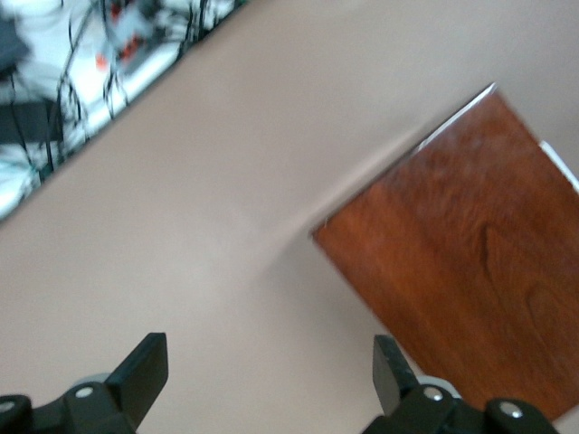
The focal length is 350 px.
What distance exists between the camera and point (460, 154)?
1.244 feet

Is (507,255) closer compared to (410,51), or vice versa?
(507,255)

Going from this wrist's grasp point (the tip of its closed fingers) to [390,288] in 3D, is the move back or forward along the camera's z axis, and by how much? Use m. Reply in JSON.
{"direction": "forward", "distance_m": 0.230}

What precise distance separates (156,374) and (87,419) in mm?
44

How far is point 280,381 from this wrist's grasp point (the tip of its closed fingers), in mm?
518

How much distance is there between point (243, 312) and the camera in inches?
24.58

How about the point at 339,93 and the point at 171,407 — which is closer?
the point at 339,93

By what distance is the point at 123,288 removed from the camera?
24.93 inches

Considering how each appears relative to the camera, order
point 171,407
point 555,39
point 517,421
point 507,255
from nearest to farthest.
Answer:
1. point 517,421
2. point 507,255
3. point 555,39
4. point 171,407

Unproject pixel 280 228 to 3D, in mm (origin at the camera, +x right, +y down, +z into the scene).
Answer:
(-20, 13, 609)

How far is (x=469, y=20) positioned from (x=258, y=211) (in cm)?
46.8

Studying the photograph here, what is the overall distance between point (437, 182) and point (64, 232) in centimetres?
62.7

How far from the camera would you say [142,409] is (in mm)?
127

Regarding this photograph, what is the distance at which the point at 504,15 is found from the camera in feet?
1.85

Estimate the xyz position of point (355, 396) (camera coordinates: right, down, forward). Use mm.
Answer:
(114, 315, 624)

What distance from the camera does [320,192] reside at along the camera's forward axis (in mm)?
600

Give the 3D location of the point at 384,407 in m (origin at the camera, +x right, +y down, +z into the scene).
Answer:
(0.036, 0.073, 0.137)

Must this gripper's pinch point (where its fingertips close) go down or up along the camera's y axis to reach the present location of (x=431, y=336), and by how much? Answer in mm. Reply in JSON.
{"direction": "down", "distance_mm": 70}

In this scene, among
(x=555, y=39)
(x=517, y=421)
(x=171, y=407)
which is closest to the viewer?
(x=517, y=421)

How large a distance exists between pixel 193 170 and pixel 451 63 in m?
0.47

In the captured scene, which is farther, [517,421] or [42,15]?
[42,15]

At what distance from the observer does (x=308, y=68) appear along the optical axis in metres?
0.59

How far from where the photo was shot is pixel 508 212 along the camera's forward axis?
382 mm

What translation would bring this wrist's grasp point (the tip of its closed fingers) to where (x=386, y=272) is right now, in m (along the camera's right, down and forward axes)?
(0.116, -0.004, 0.229)

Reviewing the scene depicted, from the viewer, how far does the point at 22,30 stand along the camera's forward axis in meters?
0.59

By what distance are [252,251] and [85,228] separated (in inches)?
12.11

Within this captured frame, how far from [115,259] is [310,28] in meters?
0.53
